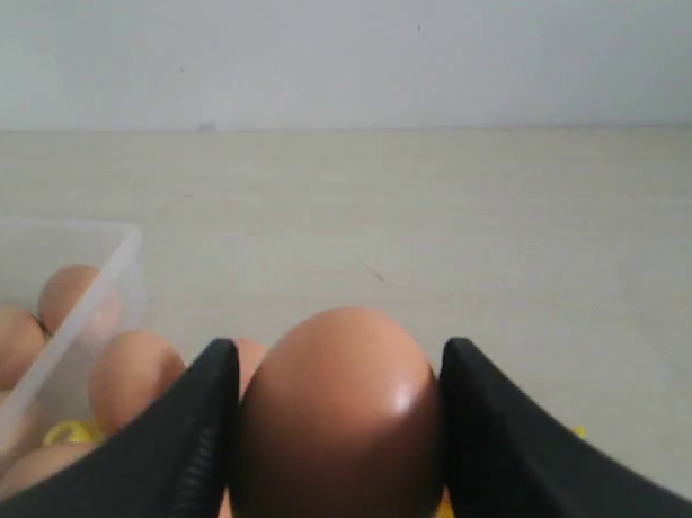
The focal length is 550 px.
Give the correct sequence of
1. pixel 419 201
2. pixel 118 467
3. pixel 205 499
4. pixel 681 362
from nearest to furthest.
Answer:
pixel 118 467 → pixel 205 499 → pixel 681 362 → pixel 419 201

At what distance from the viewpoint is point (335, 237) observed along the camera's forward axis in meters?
0.421

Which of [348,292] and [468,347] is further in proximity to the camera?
[348,292]

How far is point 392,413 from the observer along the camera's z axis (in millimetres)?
97

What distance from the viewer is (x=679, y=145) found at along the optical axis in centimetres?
50.8

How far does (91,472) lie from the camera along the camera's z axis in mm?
71

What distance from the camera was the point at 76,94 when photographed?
538mm

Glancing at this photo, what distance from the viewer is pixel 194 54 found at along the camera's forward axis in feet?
1.645

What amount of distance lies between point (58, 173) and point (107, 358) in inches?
12.60

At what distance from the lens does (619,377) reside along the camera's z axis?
31.5cm

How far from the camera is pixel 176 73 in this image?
516 mm

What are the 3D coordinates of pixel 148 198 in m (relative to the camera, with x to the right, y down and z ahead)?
(-0.167, -0.051, 0.468)

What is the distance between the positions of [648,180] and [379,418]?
1.493 ft

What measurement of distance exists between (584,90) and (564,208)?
0.485 feet

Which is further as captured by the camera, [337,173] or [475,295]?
[337,173]

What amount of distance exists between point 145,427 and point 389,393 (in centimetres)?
4.0

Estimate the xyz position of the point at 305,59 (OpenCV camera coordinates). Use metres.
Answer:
(-0.037, -0.184, 0.502)

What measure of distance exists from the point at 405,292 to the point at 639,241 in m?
0.181

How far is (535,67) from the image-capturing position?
500 millimetres

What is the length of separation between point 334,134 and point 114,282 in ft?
0.970

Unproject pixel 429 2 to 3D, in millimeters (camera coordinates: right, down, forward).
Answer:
(71, -218, 464)

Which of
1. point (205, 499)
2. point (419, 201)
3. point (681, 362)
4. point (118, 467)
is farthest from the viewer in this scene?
point (419, 201)

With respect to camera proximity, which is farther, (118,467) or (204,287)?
(204,287)
